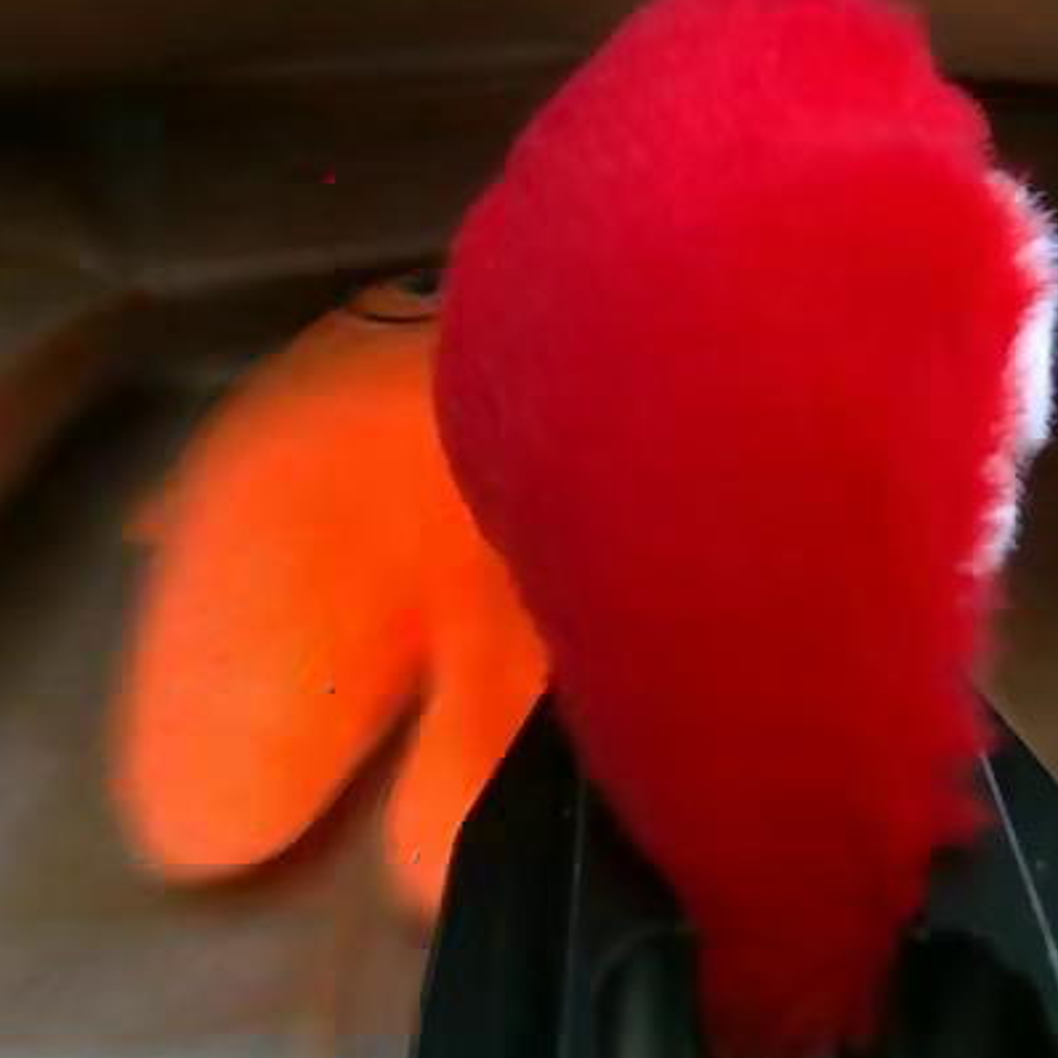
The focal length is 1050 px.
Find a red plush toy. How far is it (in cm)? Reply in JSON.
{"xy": [748, 309], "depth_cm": 5.3}
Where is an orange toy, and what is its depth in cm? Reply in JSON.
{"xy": [322, 575], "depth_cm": 13.1}
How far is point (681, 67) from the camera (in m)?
0.061
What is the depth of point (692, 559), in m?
0.054
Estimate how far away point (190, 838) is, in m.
0.117
